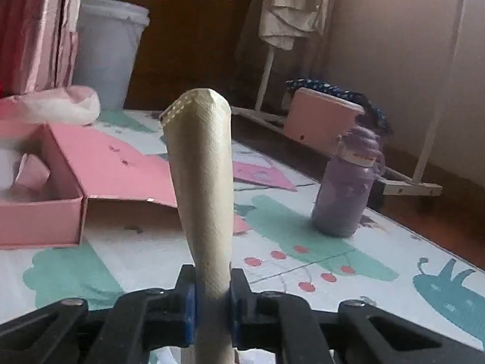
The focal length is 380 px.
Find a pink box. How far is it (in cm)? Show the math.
Pixel: (318, 118)
Edges: (313, 148), (331, 95)
Size in the image = sqrt((331 - 313)^2 + (148 - 95)^2) = 56 px
Actual size ≈ 17.1 cm
Distance from the camera = focal length * actual size / size in the image = 380 * 17.1 / 56 = 116.0 cm
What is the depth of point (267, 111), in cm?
158.2
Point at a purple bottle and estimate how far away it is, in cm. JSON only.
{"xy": [358, 162], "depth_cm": 60.1}
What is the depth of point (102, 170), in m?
0.549
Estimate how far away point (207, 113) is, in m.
0.109
